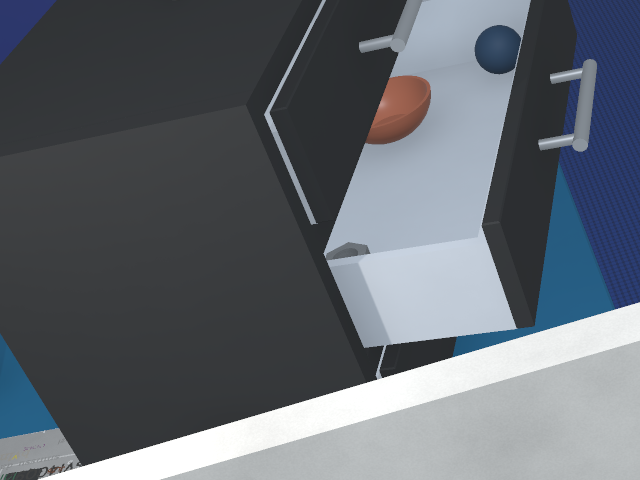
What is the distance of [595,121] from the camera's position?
8.170 ft

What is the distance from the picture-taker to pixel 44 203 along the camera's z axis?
810mm

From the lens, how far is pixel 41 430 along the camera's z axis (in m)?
1.136

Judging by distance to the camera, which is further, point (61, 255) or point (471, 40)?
point (471, 40)

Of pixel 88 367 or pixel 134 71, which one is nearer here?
pixel 134 71

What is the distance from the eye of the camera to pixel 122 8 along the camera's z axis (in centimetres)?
95.4

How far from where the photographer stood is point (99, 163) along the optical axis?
0.780 m

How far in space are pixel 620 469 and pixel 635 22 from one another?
8.081ft

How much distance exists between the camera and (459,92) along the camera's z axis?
3.647 ft

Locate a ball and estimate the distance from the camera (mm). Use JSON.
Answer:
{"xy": [497, 49], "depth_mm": 1083}

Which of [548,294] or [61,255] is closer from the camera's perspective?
[61,255]

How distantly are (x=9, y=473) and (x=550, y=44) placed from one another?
0.573m

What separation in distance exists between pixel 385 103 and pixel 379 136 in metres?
0.072

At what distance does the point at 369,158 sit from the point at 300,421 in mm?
638

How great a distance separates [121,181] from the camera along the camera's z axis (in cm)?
78.4

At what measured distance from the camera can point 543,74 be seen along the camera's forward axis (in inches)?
37.75

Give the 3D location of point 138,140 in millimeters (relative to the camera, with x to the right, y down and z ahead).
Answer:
(-110, -61, 762)

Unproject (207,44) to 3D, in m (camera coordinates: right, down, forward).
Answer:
(-0.075, -0.130, 0.830)
